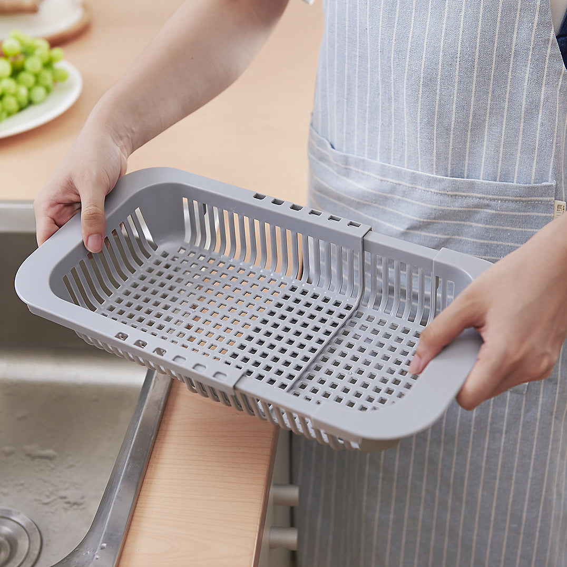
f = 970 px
Please, the length of the gray plastic drain basket? (Unit: centimeters) Tell me briefly. Answer: Roughly 36.8 centimetres.
width of the gray plastic drain basket? (Unit: centimeters) Answer in a sentence. Answer: That'd be about 17.4 centimetres.
How far from the camera would you say the gray plastic drain basket is? (Unit: centimeters) Tell me briefly. Answer: Around 82.3 centimetres.
